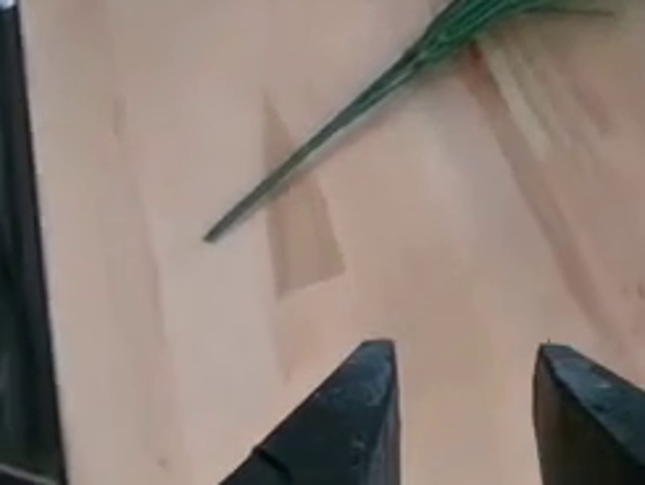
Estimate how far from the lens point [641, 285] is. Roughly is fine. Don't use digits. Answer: Thirty-three centimetres.
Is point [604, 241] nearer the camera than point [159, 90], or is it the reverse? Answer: Point [604, 241].
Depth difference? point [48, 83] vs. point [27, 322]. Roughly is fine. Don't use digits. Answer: Seven centimetres.
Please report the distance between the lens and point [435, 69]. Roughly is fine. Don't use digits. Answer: Forty centimetres.
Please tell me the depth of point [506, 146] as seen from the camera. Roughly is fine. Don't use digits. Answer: Thirty-seven centimetres.
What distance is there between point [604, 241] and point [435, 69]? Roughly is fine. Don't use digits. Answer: Twelve centimetres.
